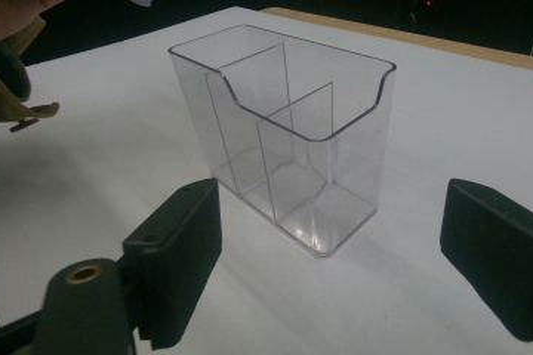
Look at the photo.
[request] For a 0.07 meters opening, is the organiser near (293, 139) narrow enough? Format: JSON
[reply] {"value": false}
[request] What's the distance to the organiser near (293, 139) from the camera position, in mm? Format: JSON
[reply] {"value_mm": 146}
